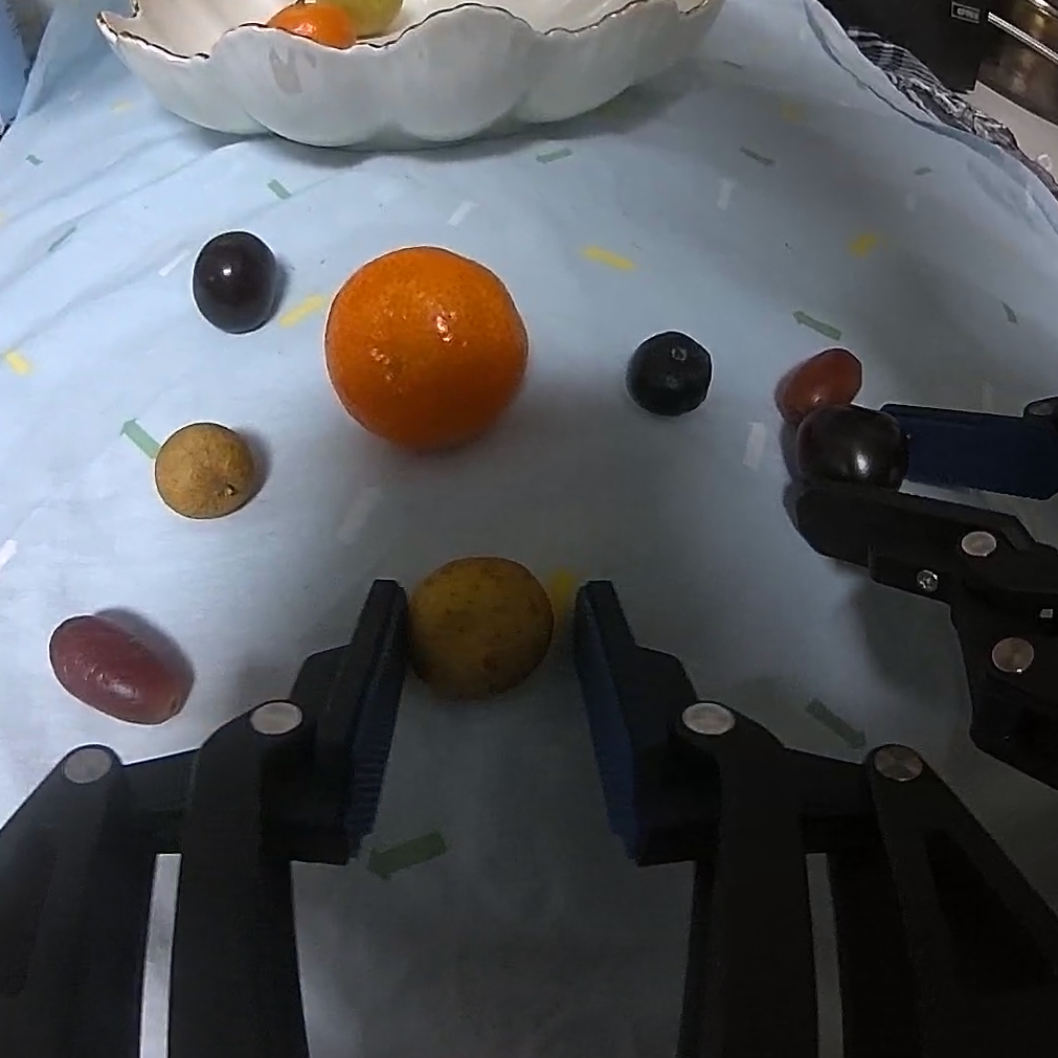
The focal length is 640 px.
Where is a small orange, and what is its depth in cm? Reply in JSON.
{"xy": [425, 335], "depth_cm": 12.7}
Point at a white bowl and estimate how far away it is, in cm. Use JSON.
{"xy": [518, 23], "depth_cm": 15.5}
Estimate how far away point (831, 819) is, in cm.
6.1
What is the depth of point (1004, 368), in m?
0.17
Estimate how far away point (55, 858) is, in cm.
4.8
